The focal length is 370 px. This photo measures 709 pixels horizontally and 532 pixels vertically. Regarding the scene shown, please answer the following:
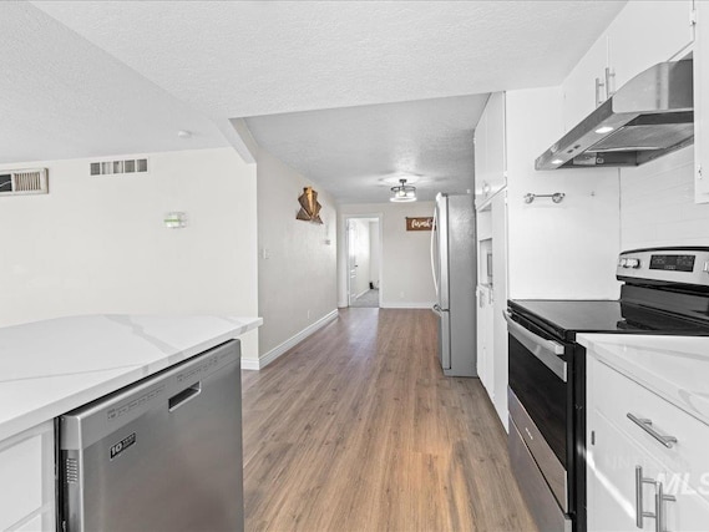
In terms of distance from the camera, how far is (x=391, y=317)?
274 inches

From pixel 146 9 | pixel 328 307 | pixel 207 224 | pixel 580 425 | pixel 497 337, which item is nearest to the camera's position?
pixel 580 425

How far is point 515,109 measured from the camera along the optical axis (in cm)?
223

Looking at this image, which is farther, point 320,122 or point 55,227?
point 55,227

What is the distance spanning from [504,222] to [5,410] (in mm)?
2268

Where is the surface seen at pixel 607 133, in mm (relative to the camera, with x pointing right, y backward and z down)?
(977, -1376, -509)

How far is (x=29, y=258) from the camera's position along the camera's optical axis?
177 inches

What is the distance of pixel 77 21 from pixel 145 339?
5.19ft

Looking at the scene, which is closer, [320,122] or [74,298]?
[320,122]

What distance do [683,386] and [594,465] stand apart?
1.87ft

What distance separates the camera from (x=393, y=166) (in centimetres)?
485

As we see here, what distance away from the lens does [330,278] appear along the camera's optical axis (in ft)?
22.4

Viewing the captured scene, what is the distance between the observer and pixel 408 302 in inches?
317

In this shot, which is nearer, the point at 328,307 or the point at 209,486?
the point at 209,486

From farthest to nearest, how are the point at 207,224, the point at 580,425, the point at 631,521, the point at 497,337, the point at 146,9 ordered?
1. the point at 207,224
2. the point at 497,337
3. the point at 146,9
4. the point at 580,425
5. the point at 631,521

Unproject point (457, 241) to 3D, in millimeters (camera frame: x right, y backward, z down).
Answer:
(1004, -3504, -240)

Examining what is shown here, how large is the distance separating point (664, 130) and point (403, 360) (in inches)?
125

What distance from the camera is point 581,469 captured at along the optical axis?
117 cm

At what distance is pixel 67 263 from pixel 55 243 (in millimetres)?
287

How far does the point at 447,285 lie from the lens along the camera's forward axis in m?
3.54

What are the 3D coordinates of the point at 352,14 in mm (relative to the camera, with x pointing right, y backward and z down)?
(-9, -1653, -1136)

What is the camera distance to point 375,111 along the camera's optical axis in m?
3.15

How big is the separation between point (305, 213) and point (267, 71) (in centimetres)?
314
